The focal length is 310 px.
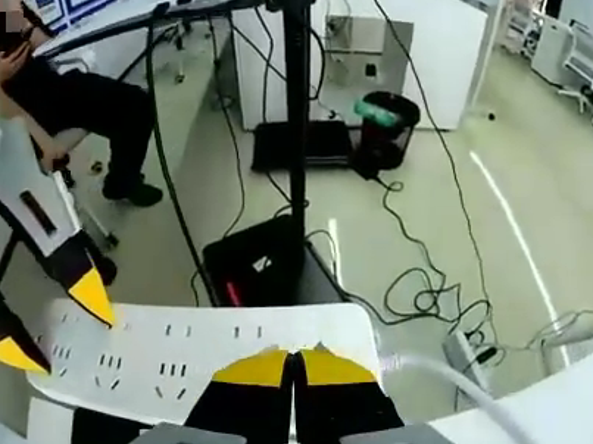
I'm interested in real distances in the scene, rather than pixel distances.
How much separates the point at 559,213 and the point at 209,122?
2.039 m

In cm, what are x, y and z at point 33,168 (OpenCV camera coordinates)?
(-11.6, -2.2, 9.8)

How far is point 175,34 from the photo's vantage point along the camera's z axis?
8.759ft

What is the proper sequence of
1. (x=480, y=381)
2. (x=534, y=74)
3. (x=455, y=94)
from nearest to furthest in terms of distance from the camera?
(x=480, y=381)
(x=455, y=94)
(x=534, y=74)

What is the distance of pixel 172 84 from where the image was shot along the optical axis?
207.6 cm

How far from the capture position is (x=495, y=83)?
2156mm

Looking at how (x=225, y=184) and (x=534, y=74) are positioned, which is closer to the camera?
(x=225, y=184)

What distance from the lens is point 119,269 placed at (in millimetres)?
1079

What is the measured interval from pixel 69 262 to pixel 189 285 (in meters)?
0.978

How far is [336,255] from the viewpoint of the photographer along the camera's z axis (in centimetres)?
110.3

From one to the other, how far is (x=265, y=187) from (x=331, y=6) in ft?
2.843

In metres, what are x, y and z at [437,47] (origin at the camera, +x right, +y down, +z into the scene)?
(0.684, -0.831, 1.206)

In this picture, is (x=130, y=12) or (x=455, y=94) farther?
(x=455, y=94)

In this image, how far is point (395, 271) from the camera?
3.432ft

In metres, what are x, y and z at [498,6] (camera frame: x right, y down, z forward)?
(1.103, -1.153, 1.102)

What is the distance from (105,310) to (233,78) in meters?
2.233

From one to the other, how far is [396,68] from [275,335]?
1.594 meters

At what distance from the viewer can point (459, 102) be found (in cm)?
144.3

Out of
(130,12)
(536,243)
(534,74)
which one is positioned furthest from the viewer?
(534,74)

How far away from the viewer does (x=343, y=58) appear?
160.6 centimetres

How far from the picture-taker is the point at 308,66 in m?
0.507

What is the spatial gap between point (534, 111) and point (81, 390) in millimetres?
2930

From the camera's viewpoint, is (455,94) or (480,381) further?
(455,94)
